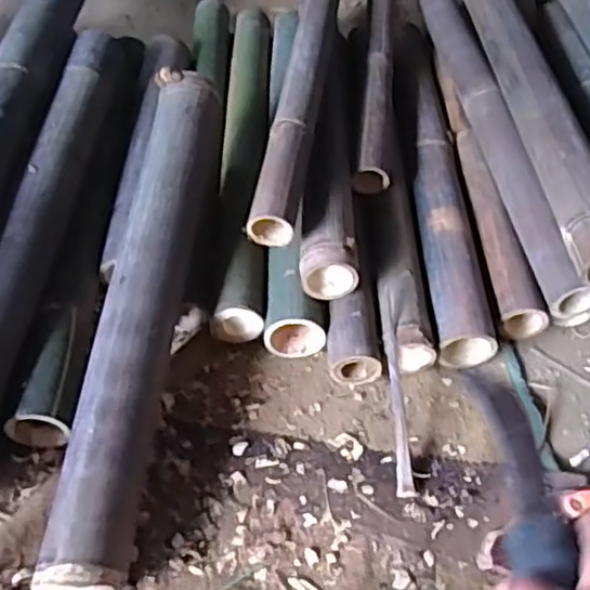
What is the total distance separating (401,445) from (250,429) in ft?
0.516

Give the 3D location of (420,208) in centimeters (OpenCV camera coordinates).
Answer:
(16.0, -11.0, 87.1)

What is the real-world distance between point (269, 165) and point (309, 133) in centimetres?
7.1

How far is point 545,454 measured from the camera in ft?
2.366

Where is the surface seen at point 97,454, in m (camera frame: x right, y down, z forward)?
(-0.172, 0.139, 0.631)

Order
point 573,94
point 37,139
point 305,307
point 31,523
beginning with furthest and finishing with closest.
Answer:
1. point 573,94
2. point 37,139
3. point 305,307
4. point 31,523

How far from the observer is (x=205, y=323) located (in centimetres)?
80.3

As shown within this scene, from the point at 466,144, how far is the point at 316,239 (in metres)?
0.326

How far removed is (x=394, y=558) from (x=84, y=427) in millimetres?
310

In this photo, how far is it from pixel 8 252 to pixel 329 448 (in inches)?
15.26

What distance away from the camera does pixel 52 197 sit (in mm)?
793

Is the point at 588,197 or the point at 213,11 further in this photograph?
the point at 213,11

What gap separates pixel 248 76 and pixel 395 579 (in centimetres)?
72.7

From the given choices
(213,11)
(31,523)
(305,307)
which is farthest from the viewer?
(213,11)

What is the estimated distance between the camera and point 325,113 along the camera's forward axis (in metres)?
0.896

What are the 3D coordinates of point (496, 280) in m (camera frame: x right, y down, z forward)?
(0.236, -0.017, 0.803)

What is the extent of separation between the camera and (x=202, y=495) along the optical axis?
69.9cm

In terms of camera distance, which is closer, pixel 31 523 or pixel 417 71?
pixel 31 523

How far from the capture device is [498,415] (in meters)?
0.556

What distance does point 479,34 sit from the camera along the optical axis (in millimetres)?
985

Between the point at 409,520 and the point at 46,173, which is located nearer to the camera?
the point at 409,520

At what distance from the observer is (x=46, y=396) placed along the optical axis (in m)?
0.687

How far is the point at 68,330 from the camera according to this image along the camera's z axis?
742mm
